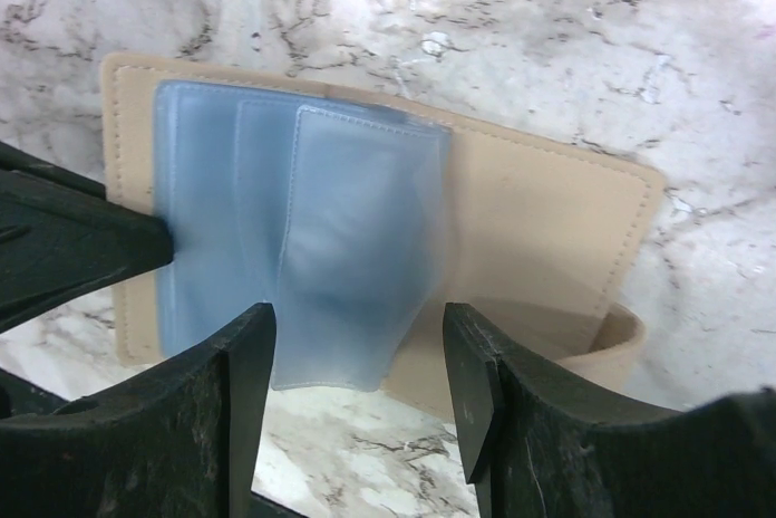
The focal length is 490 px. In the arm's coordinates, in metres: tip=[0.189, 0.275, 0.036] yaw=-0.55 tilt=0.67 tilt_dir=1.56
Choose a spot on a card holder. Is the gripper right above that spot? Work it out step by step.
Card holder: at (298, 176)
Spot straight below the gripper: (368, 305)
Gap right in the picture ≈ -0.018 m
Gap up in the picture ≈ 0.042 m
Picture right, in the arm's axes = (cos(yaw), sin(yaw)) = (cos(-0.55), sin(-0.55)) = (0.853, -0.523)
Picture up, in the arm's axes = (-sin(yaw), cos(yaw)) = (0.523, 0.853)
Move = gap right × picture right + gap up × picture up = -0.018 × (0.853, -0.523) + 0.042 × (0.523, 0.853) = (0.007, 0.045) m
Goal = tip + move = (0.189, 0.275) + (0.007, 0.045) = (0.196, 0.320) m
Length of the move = √(0.007² + 0.045²) = 0.046 m
Lined up (within 0.02 m)? 0.046 ≥ 0.02, so no
